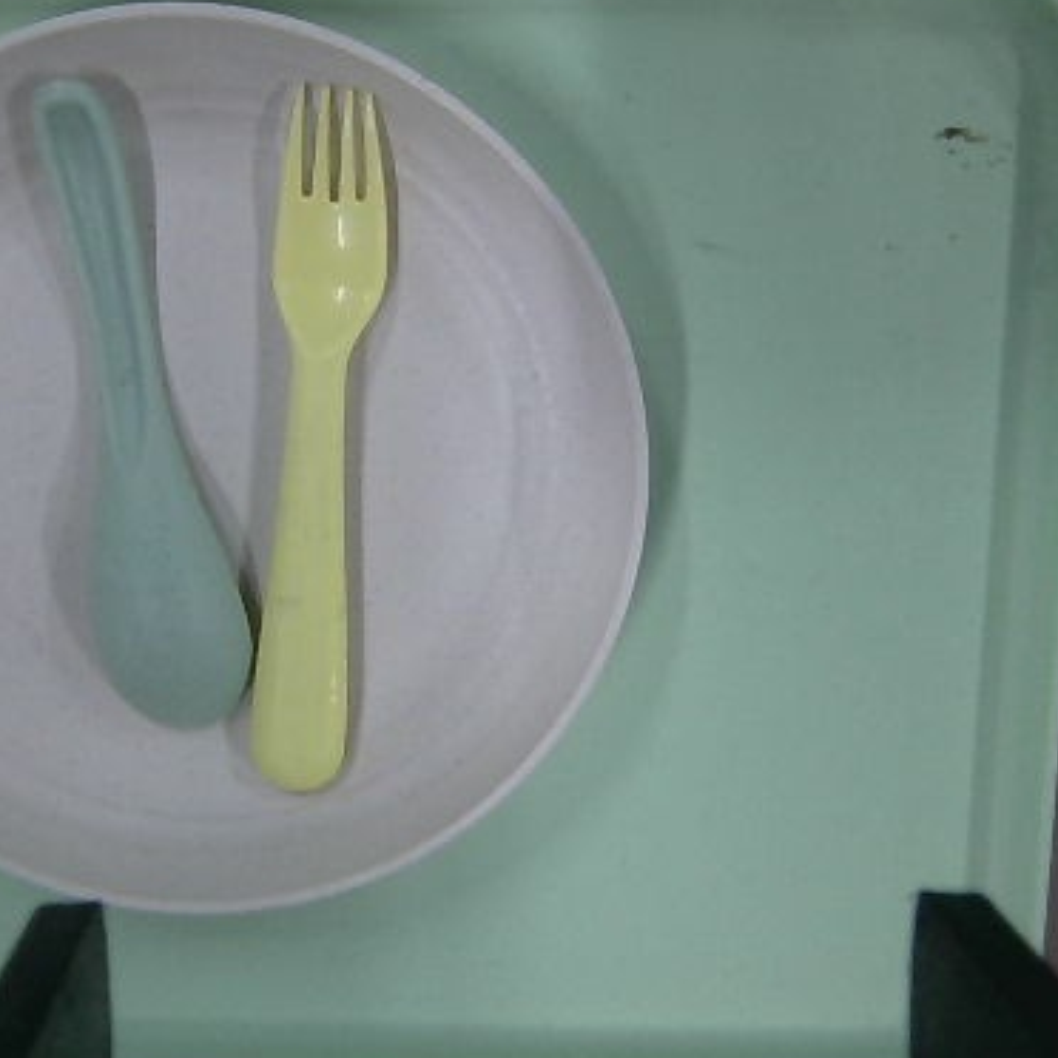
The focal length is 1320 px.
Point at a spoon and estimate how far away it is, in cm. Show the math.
Pixel: (174, 638)
Endpoints: (41, 85), (194, 727)
Span in the image = √((194 - 41)² + (727 - 85)²) = 660 px
Actual span ≈ 14.8 cm
Distance = focal length · actual span / span in the image = 1320 · 14.8 / 660 = 29.6 cm
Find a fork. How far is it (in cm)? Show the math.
Pixel: (331, 228)
Endpoints: (304, 790), (338, 91)
Span in the image = √((338 - 304)² + (790 - 91)²) = 700 px
Actual span ≈ 15.8 cm
Distance = focal length · actual span / span in the image = 1320 · 15.8 / 700 = 29.8 cm
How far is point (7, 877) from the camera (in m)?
0.32
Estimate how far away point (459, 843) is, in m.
0.32
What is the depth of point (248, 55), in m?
0.28
